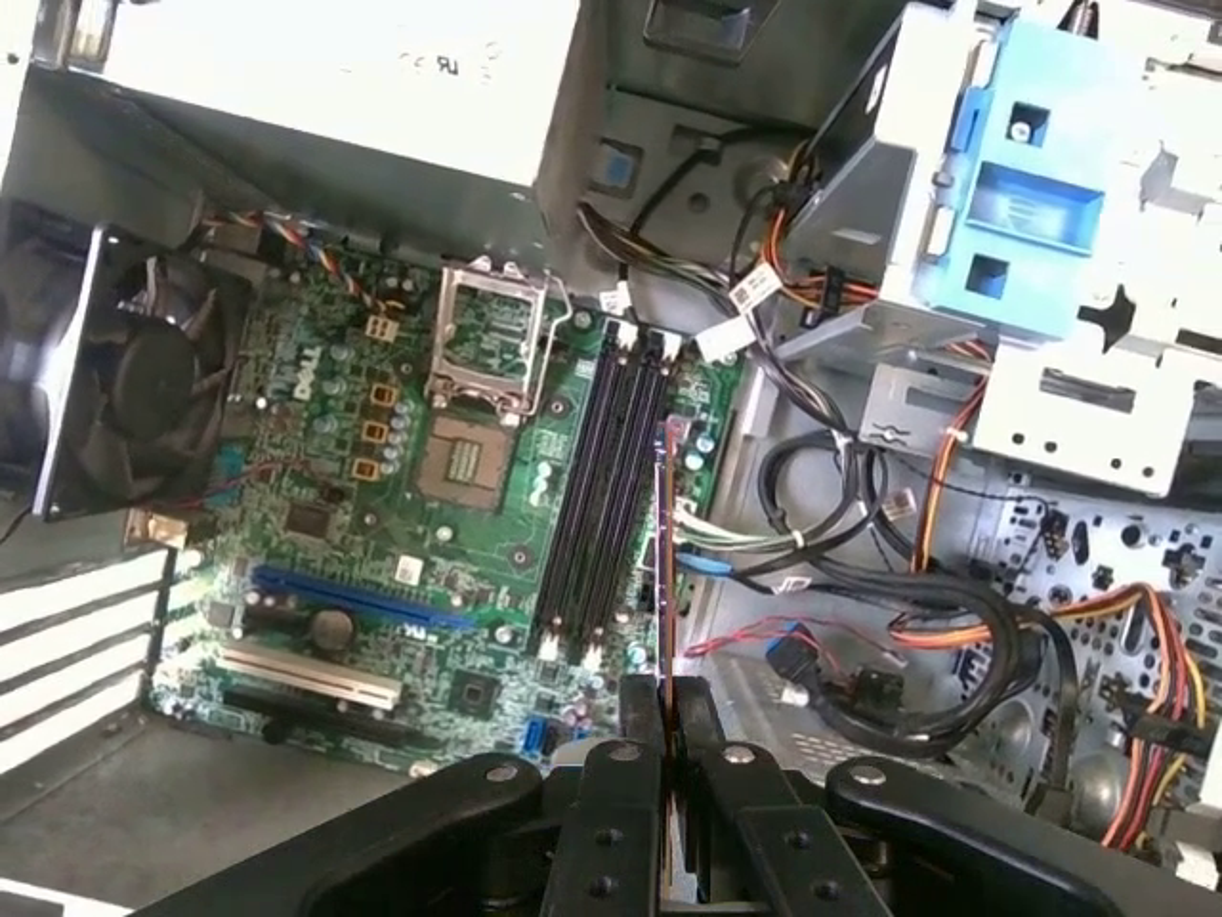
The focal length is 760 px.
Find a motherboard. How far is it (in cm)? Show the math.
Location: (440, 453)
Edge pixels: (377, 762), (490, 273)
Apparent span = sqrt((490 - 377)^2 + (762 - 273)^2) = 502 px
Real span ≈ 24.4 cm
Distance from the camera = focal length * real span / apparent span = 760 * 24.4 / 502 = 36.9 cm
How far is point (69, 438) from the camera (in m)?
0.228
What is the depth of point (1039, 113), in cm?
20.8
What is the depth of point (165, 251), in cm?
25.1
